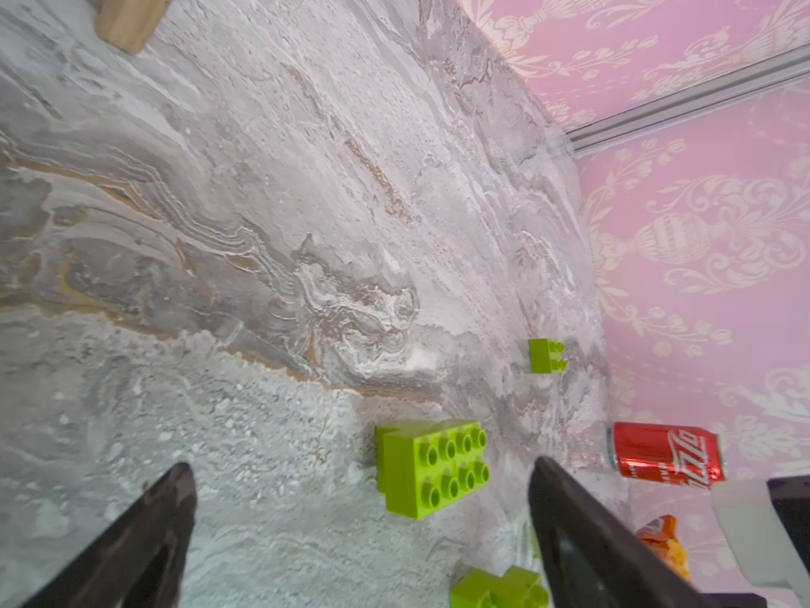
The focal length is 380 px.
How much does the wrist need to advance for the fingertips to be even with the lego @ 431,457? Answer in centimeters.
Answer:
6.1
Need the left-right offset of the lego @ 431,457 wrt the fingertips. Answer in centimeters. Positive means right.
Answer:
3.2
